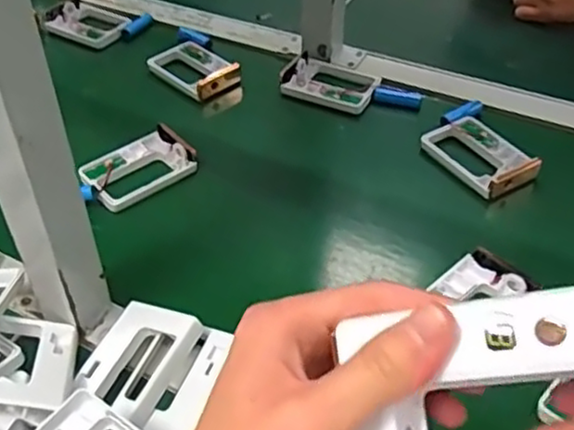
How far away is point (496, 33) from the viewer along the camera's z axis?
900 millimetres

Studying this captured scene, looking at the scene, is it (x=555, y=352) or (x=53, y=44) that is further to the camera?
(x=53, y=44)

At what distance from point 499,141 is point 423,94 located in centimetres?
10.7

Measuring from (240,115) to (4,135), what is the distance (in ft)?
1.298

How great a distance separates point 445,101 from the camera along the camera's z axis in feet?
2.449

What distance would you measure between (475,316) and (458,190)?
1.526 ft

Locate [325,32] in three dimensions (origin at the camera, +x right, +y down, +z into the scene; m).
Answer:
(0.044, -0.207, 0.775)

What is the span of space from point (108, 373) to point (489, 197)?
0.374 meters

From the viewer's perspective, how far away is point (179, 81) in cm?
77.6

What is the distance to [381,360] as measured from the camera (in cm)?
20.2

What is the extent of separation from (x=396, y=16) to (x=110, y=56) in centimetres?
37.9

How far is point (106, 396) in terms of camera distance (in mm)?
463

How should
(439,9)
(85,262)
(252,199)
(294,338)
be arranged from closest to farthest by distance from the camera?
(294,338) < (85,262) < (252,199) < (439,9)

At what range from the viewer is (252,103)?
76.5 centimetres

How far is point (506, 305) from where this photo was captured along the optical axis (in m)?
0.206

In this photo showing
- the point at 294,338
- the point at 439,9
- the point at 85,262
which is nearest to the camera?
the point at 294,338

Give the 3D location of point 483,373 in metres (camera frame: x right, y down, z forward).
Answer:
(0.058, 0.047, 0.205)

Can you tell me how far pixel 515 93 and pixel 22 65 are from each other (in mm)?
549

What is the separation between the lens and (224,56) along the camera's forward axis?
0.814 meters

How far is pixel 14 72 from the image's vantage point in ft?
1.198

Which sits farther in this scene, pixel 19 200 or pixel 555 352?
pixel 19 200

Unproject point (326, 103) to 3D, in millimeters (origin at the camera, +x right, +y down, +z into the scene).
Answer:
(44, -123, 748)
